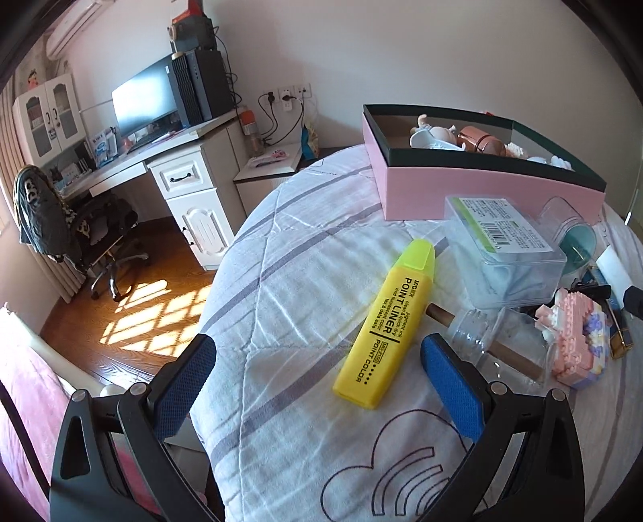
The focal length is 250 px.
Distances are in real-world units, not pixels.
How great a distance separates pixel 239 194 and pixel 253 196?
0.07 meters

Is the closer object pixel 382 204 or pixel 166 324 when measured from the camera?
pixel 382 204

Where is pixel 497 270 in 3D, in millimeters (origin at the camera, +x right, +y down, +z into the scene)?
(93, 3, 102)

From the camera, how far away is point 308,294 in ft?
0.46

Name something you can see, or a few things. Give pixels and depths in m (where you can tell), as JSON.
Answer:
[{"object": "clear plastic case", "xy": [506, 253]}, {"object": "striped bedspread", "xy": [281, 281], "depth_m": 0.150}, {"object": "yellow highlighter", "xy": [388, 323], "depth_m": 0.108}, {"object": "small glass bottle", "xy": [494, 341]}]

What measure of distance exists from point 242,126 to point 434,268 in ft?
4.15

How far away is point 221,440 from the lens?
0.09 m

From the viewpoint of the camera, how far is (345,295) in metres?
0.14

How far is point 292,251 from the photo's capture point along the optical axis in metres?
0.17

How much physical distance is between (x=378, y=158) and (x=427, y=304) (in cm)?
13.7

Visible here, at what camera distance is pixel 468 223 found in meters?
0.12

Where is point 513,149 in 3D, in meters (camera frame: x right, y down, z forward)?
(0.272, -0.159, 0.232)

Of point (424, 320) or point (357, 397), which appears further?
point (424, 320)

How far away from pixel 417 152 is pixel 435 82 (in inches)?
51.06

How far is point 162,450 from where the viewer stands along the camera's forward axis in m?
0.04

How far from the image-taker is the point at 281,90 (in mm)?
1061

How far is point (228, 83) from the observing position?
102.0 centimetres

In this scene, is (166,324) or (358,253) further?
(166,324)
